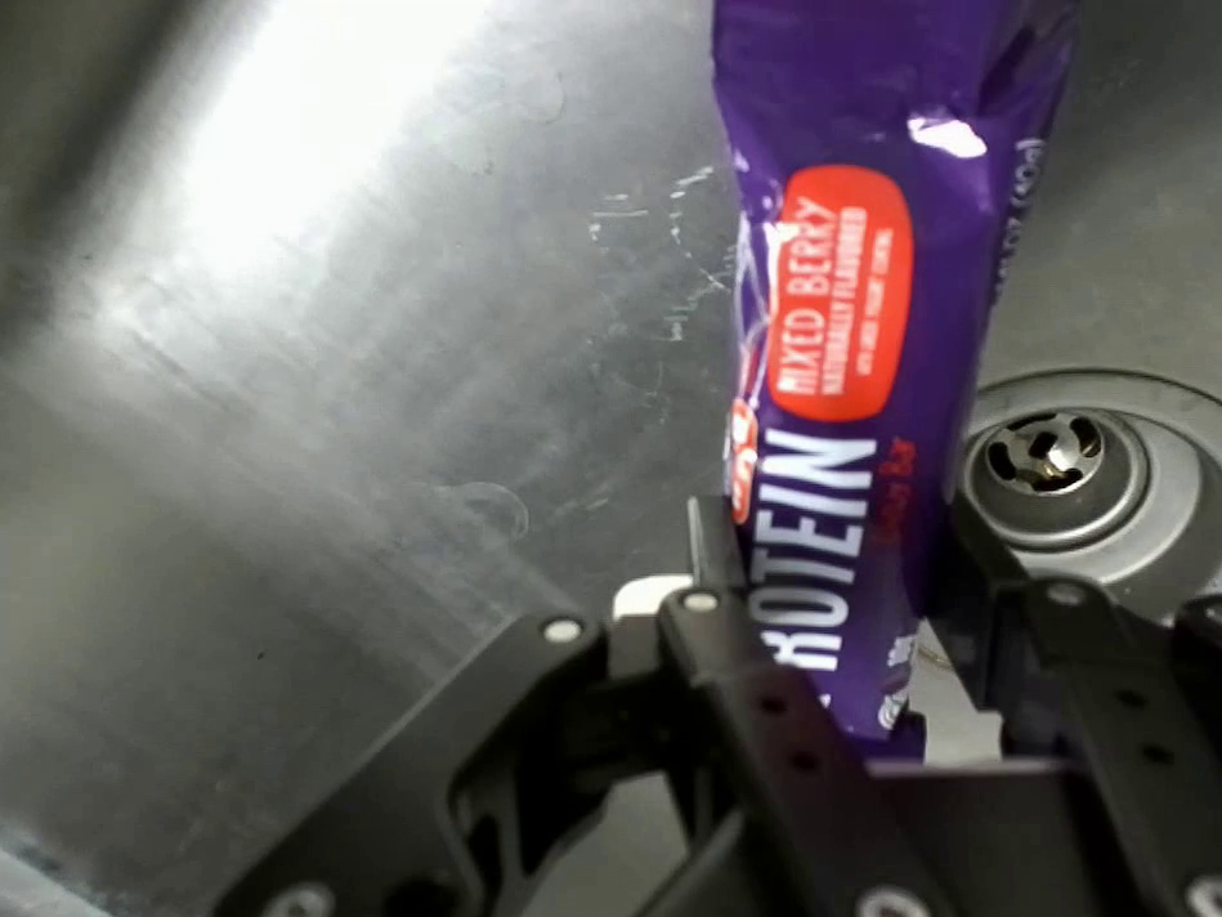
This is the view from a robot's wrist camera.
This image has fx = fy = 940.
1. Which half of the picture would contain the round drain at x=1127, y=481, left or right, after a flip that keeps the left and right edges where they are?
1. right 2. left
1
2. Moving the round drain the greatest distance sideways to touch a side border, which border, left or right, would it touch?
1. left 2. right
1
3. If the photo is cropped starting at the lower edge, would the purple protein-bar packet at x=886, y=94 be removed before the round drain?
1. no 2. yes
1
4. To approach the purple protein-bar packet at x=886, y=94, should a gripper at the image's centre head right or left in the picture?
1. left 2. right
2
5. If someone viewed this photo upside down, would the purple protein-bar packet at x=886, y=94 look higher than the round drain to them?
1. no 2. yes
1
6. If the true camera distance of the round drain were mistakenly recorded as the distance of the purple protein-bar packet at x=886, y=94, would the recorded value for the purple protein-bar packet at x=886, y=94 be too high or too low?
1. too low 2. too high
2
